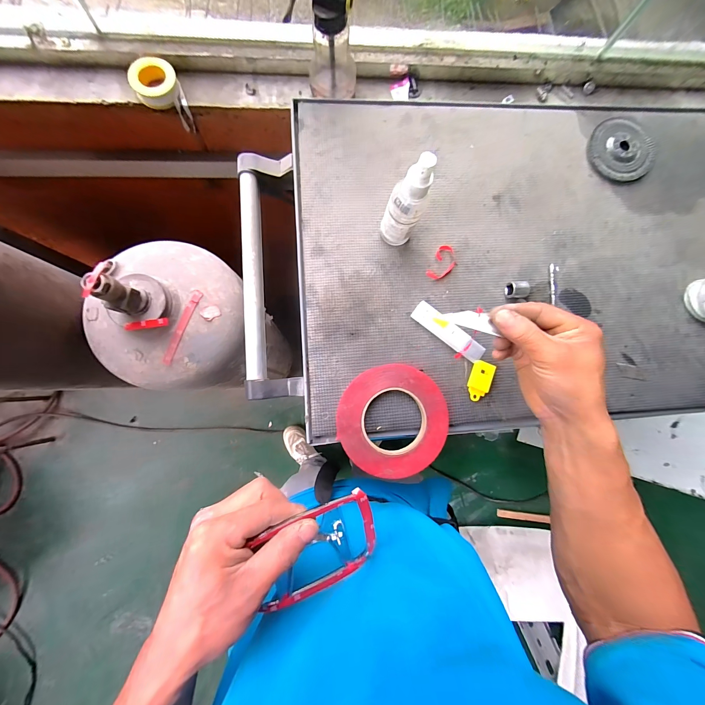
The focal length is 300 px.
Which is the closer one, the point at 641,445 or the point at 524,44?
the point at 524,44

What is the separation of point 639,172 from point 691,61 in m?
0.250

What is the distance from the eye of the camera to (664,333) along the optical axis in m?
0.422

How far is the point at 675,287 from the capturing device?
16.79 inches

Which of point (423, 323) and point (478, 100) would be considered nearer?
point (423, 323)

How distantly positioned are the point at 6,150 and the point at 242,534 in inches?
30.40

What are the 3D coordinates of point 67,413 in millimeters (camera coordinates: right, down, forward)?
(-1185, 252, 1234)

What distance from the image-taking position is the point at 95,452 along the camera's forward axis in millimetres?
1245

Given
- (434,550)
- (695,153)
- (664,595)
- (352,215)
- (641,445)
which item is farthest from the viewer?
(641,445)

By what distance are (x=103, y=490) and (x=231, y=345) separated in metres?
1.281

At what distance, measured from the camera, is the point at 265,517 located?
0.230 meters

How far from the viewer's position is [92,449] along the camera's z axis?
1.246 meters

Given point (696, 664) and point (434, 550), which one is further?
point (434, 550)

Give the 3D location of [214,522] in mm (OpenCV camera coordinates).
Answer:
(-100, 124, 216)

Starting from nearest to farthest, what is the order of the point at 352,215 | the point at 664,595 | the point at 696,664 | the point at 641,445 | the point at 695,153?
1. the point at 696,664
2. the point at 664,595
3. the point at 352,215
4. the point at 695,153
5. the point at 641,445

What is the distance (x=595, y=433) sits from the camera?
257mm

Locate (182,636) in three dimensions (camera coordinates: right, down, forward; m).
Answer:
(-0.110, 0.183, 0.191)

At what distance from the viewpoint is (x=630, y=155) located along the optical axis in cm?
42.1

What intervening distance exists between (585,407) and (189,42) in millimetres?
664

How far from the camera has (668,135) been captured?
42.9 centimetres

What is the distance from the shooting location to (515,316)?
281 mm

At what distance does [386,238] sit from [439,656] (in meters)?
0.436

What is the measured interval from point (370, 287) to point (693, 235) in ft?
1.576
